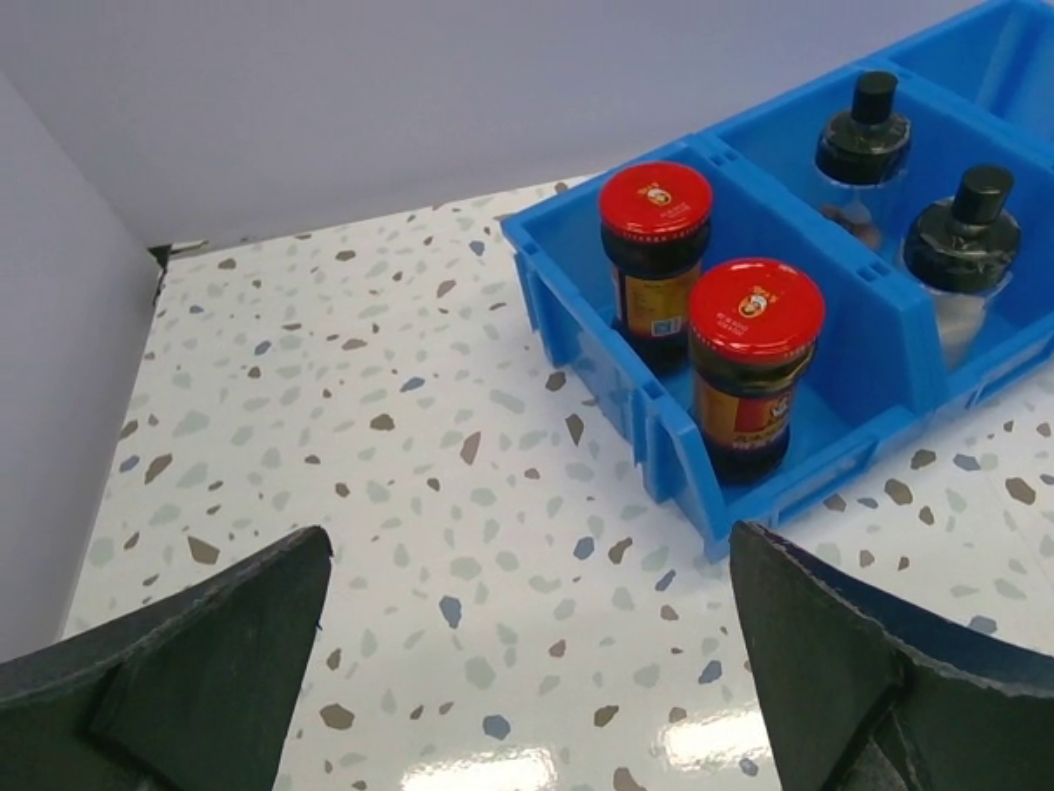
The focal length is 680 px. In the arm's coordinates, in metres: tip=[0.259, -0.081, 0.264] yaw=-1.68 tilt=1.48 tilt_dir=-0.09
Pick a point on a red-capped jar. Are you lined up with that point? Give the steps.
Red-capped jar: at (756, 309)
Going straight down, the gripper lands at: (614, 757)
Gap right in the image ≈ 0.087 m
Gap up in the image ≈ 0.173 m
Image right, in the arm's axes = (cos(yaw), sin(yaw)) = (cos(-1.68), sin(-1.68)) = (-0.109, -0.994)
Image up, in the arm's axes = (-sin(yaw), cos(yaw)) = (0.994, -0.109)
Move = gap right × image right + gap up × image up = 0.087 × (-0.109, -0.994) + 0.173 × (0.994, -0.109) = (0.162, -0.105) m
New position = tip + move = (0.259, -0.081) + (0.162, -0.105) = (0.421, -0.186) m
Distance to move = √(0.162² + (-0.105)²) = 0.193 m
Lined up (within 0.02 m)? 0.193 ≥ 0.02, so no
